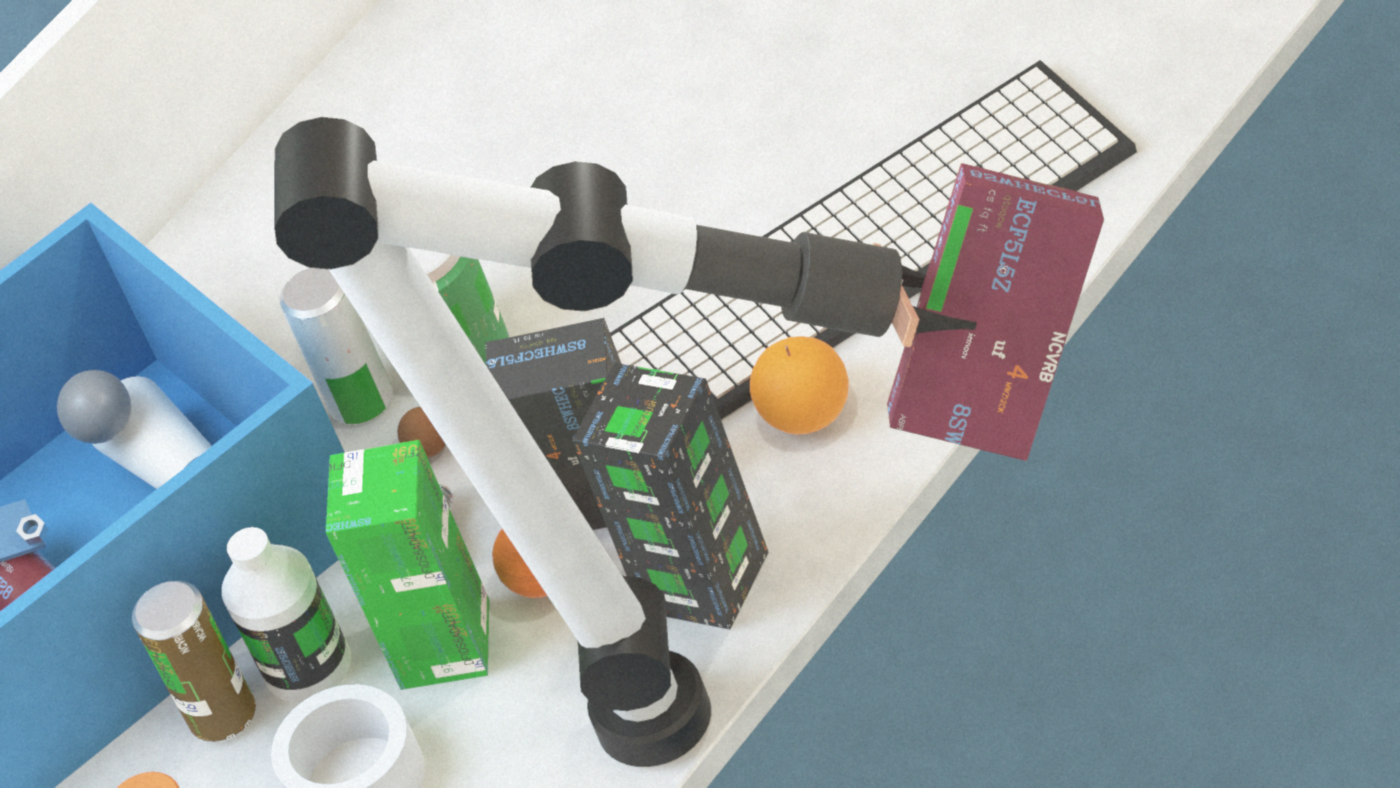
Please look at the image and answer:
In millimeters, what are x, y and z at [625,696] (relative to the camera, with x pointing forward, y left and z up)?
(3073, 52, -212)

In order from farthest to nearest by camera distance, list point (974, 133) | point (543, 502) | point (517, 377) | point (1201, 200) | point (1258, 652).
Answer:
point (1201, 200) → point (1258, 652) → point (974, 133) → point (517, 377) → point (543, 502)

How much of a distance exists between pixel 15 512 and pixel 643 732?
1.862 ft

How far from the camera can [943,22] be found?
3557 mm

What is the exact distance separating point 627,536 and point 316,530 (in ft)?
0.92

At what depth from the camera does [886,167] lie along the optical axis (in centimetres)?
344.0

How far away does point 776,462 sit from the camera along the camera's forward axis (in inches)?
129.48

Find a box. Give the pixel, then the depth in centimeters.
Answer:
(408, 564), 312.2 centimeters

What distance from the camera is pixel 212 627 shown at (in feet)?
10.40

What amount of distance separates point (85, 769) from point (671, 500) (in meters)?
0.51

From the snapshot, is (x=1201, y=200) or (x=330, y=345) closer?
(x=330, y=345)

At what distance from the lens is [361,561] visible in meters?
3.12

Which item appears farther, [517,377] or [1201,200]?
[1201,200]

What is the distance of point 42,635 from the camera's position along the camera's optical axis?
3.16 meters

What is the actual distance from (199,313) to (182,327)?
0.250 ft

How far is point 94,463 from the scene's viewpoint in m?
3.45

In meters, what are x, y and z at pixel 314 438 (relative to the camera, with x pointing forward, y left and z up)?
(3.248, 0.285, -0.033)

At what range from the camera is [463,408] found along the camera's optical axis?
2860mm
